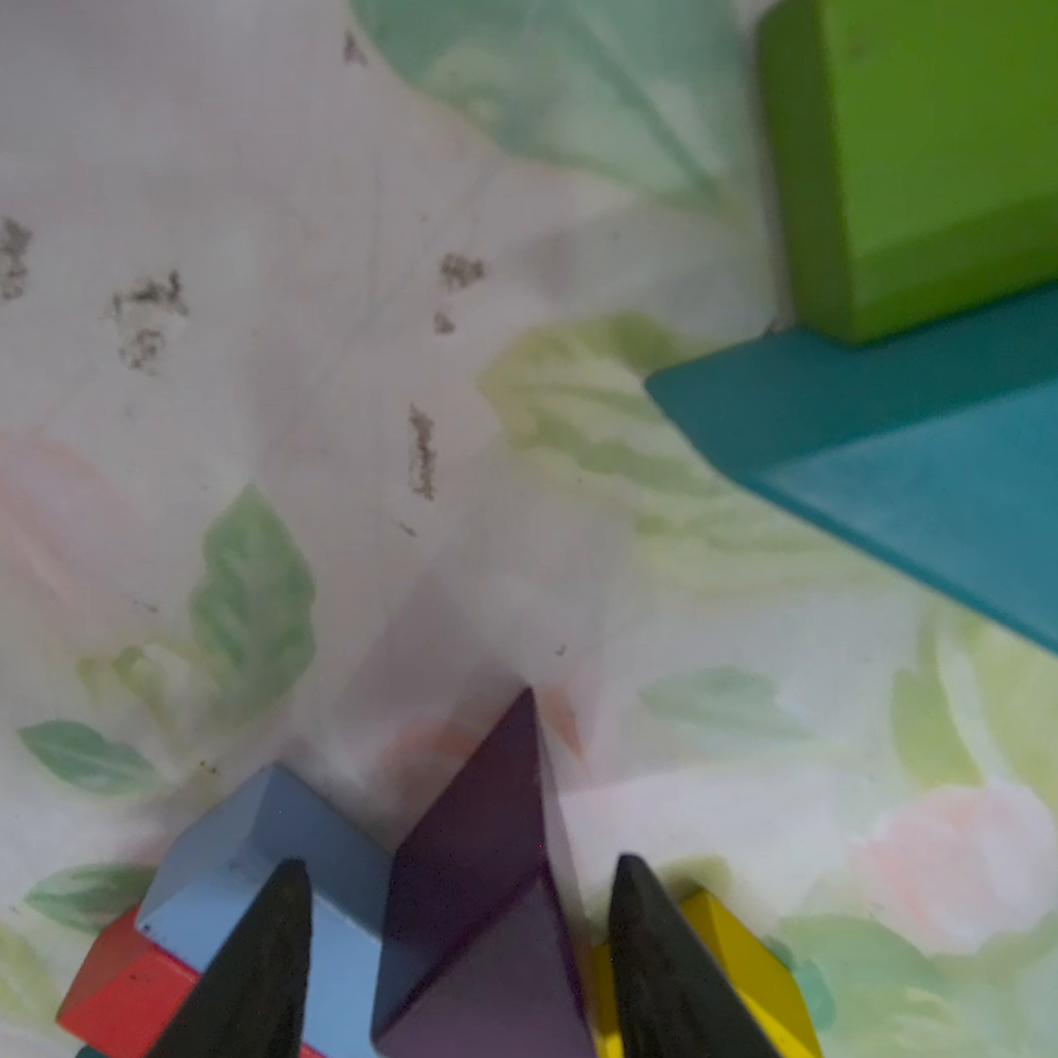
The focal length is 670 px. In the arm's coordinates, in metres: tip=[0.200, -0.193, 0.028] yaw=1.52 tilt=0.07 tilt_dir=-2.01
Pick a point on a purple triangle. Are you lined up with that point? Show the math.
Purple triangle: pixel (493, 938)
Spot straight below the gripper: (466, 900)
Error right in the image ≈ 0.003 m
Error up in the image ≈ 0.010 m (measured parallel to the ground, though from here the point appears below the landing spot)
Image right, in the arm's axes = (cos(yaw), sin(yaw)) = (cos(1.52), sin(1.52)) = (0.051, 0.999)
Image up, in the arm's axes = (-sin(yaw), cos(yaw)) = (-0.999, 0.051)
Move = error right × image right + error up × image up = 0.003 × (0.051, 0.999) + 0.010 × (-0.999, 0.051) = (-0.010, 0.004) m
Goal = tip + move = (0.200, -0.193) + (-0.010, 0.004) = (0.190, -0.189) m
Length of the move = √((-0.010)² + 0.004²) = 0.011 m
Lined up (within 0.02 m)? 0.011 < 0.02, so yes
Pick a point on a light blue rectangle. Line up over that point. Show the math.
Light blue rectangle: pixel (343, 957)
Spot straight below the gripper: (466, 900)
Error right in the image ≈ -0.019 m
Error up in the image ≈ -0.015 m
Image right, in the arm's axes = (cos(yaw), sin(yaw)) = (cos(1.52), sin(1.52)) = (0.051, 0.999)
Image up, in the arm's axes = (-sin(yaw), cos(yaw)) = (-0.999, 0.051)
Move = error right × image right + error up × image up = -0.019 × (0.051, 0.999) + (-0.015) × (-0.999, 0.051) = (0.014, -0.020) m
Goal = tip + move = (0.200, -0.193) + (0.014, -0.020) = (0.214, -0.213) m
Length of the move = √(0.014² + (-0.020)²) = 0.024 m
Lined up before moving (within 0.02 m)? 0.024 ≥ 0.02, so no
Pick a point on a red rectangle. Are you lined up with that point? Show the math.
Red rectangle: pixel (142, 998)
Spot straight below the gripper: (466, 900)
Error right in the image ≈ -0.054 m
Error up in the image ≈ -0.027 m
Image right, in the arm's axes = (cos(yaw), sin(yaw)) = (cos(1.52), sin(1.52)) = (0.051, 0.999)
Image up, in the arm's axes = (-sin(yaw), cos(yaw)) = (-0.999, 0.051)
Move = error right × image right + error up × image up = -0.054 × (0.051, 0.999) + (-0.027) × (-0.999, 0.051) = (0.024, -0.055) m
Goal = tip + move = (0.200, -0.193) + (0.024, -0.055) = (0.224, -0.248) m
Length of the move = √(0.024² + (-0.055)²) = 0.060 m
Lined up (within 0.02 m)? 0.060 ≥ 0.02, so no
